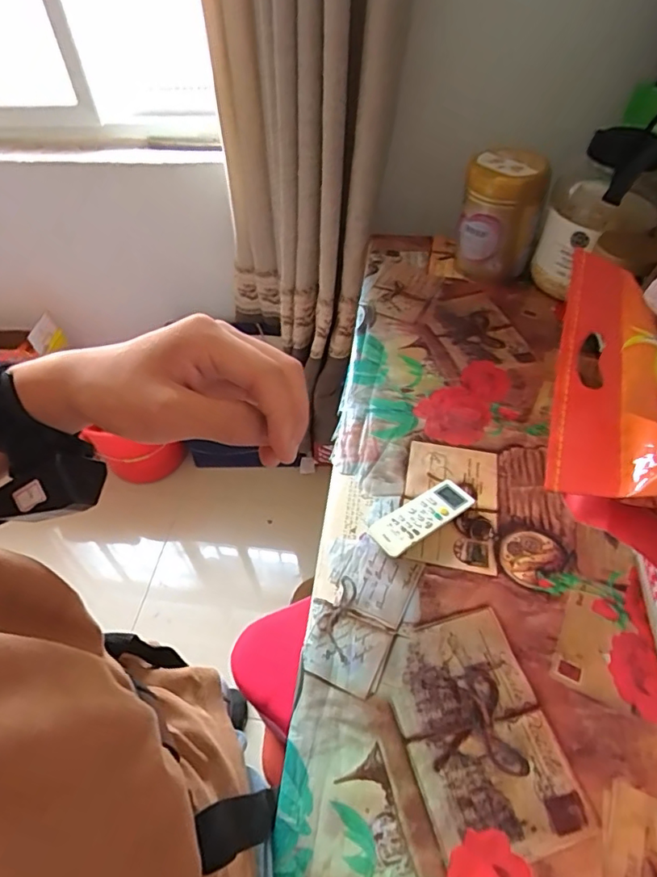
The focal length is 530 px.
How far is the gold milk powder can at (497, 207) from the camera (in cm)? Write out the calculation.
Edges: (512, 148), (492, 282)
True size across the line of sight ≈ 23.9 cm
Apparent size = √((512 - 492)² + (282 - 148)²) = 135 px
Distance from the camera = focal length × true size / apparent size = 530 × 23.9 / 135 = 93.8 cm
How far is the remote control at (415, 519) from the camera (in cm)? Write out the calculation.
Edges: (378, 545), (462, 489)
True size across the line of sight ≈ 12.0 cm
Apparent size = √((462 - 378)² + (545 - 489)²) = 101 px
Distance from the camera = focal length × true size / apparent size = 530 × 12.0 / 101 = 63.0 cm
